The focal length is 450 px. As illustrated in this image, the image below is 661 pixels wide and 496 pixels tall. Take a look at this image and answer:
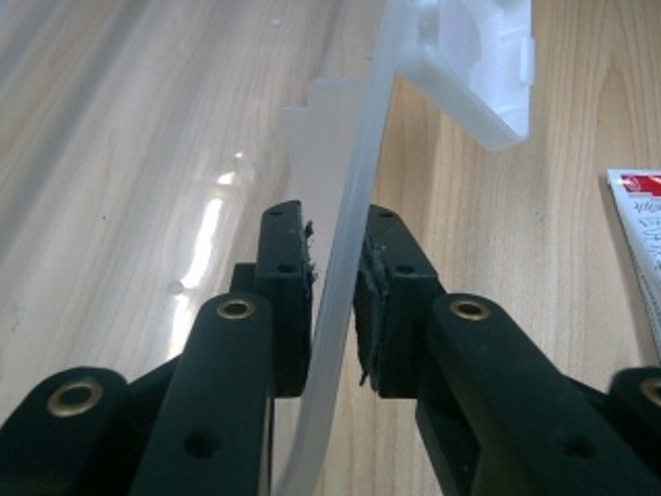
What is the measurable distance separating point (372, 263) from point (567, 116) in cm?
16.7

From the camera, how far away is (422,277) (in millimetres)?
81

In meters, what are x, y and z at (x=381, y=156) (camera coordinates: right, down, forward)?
(0.022, -0.041, 0.204)

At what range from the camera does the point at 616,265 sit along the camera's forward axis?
17.8 cm

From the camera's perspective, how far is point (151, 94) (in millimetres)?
226

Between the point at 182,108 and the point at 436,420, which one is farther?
the point at 182,108

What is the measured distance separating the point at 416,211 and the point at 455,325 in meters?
0.122

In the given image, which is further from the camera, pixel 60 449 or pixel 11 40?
pixel 11 40

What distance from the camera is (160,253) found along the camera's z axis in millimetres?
186

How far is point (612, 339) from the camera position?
166mm

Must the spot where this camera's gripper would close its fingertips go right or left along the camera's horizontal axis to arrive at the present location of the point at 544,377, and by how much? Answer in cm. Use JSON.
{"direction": "right", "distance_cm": 2.7}

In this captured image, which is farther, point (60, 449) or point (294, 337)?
point (294, 337)

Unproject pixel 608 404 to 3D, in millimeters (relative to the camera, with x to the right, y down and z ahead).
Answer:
(38, 21, 64)

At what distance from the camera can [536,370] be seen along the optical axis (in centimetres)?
6.3

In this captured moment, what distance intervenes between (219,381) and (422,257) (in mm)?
46

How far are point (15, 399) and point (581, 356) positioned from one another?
208 millimetres

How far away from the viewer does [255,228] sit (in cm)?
18.9

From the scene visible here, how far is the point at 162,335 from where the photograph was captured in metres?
0.170

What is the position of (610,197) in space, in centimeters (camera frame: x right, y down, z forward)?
(11.3, -2.1, 19.1)

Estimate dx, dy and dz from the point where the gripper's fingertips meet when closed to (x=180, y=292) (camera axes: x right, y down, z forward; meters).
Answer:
(-0.062, 0.016, 0.066)

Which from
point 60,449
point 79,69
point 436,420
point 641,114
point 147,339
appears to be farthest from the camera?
point 79,69

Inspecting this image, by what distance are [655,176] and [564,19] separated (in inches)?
4.01

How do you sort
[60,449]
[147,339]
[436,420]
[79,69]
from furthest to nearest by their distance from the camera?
[79,69], [147,339], [436,420], [60,449]

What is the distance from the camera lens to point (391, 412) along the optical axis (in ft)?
0.513

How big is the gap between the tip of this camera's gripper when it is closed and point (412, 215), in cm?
8.6

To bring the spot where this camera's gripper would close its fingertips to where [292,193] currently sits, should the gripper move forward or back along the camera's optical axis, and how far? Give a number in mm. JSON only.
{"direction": "forward", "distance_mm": 85}

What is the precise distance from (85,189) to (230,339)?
6.74 inches
